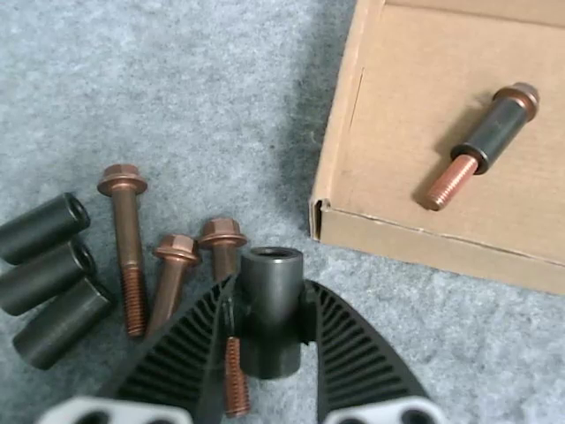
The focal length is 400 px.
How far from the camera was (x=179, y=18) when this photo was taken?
0.747 ft

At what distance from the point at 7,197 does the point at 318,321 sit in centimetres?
16.5

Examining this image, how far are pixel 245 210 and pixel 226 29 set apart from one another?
0.112m

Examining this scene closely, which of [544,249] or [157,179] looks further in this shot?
[157,179]

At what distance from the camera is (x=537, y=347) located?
15.0 centimetres

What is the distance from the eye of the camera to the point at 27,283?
0.503 feet

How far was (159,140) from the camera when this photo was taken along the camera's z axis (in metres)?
0.194

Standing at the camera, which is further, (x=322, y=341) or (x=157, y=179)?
(x=157, y=179)

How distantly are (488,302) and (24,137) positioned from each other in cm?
22.6

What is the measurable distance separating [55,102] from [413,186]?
0.603 feet

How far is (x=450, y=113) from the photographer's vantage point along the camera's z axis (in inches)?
7.60

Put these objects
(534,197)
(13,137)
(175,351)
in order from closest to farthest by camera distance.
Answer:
1. (175,351)
2. (534,197)
3. (13,137)

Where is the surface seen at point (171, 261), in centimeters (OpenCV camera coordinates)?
(-4.8, 1.9, 15.7)

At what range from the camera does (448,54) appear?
0.684 feet

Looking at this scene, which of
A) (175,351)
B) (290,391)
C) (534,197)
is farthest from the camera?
(534,197)

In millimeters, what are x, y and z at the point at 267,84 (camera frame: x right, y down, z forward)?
(-13, -66, 206)

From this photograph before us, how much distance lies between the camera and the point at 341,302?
0.357 ft

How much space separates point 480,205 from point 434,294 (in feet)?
0.149

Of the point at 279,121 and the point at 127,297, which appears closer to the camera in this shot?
the point at 127,297

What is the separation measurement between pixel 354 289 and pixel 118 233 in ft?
0.328

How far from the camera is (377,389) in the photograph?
0.080m

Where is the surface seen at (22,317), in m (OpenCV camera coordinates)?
(-0.110, 0.043, 0.162)

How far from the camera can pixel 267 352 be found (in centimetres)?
11.7
